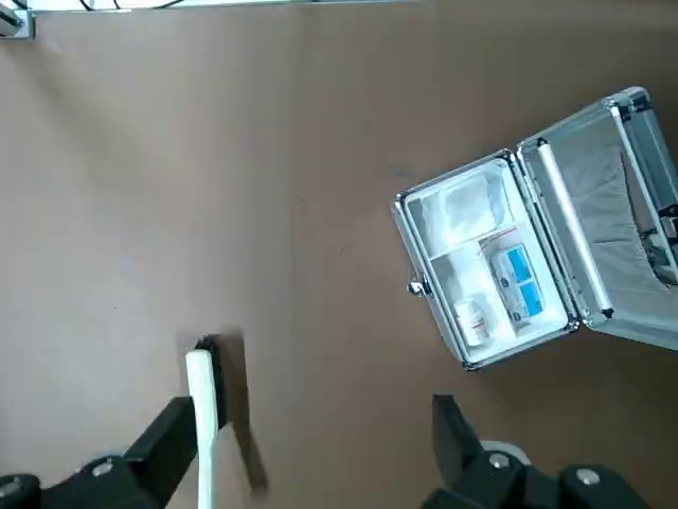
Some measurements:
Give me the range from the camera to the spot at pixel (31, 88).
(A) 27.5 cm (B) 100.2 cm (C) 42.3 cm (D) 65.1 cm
(D)
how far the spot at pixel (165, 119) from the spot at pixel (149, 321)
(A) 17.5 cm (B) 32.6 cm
(B)
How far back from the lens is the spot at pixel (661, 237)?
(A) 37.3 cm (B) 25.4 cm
(A)
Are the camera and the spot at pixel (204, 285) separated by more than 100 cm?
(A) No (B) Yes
(A)
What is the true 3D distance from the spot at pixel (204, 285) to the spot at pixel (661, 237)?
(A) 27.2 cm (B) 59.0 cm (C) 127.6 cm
(B)
